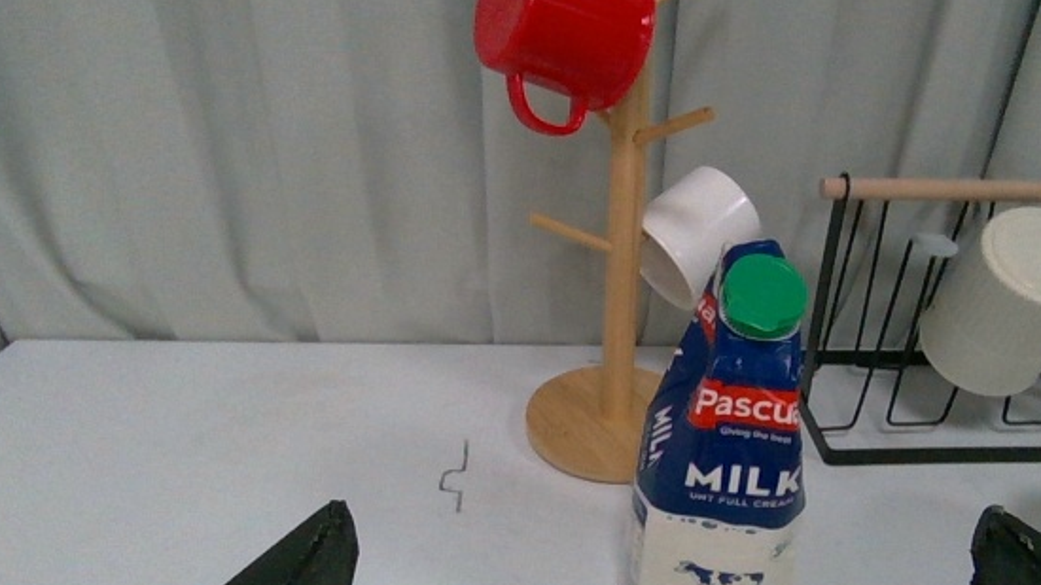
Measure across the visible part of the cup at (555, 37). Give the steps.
Actual size ≈ 8.8 cm
Edges: (476, 11), (641, 67)
Size in pixels = √((641 − 476)² + (67 − 11)²) = 174 px
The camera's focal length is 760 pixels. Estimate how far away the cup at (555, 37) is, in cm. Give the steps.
Distance = focal length × actual size ÷ size in pixels = 760 × 8.8 ÷ 174 = 38.4 cm
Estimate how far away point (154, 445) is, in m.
0.519
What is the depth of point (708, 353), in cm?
29.0
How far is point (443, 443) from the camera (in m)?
0.527
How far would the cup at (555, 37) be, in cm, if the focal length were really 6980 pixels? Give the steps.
Distance = focal length × actual size ÷ size in pixels = 6980 × 8.8 ÷ 174 = 353.0 cm
